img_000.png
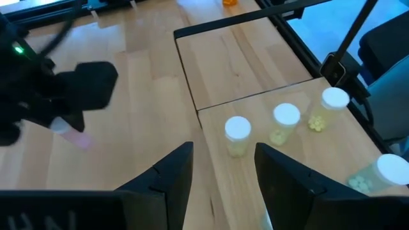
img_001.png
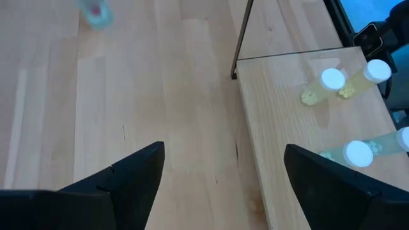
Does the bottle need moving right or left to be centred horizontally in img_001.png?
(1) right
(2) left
2
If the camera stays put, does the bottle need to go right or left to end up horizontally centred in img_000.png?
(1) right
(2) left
2
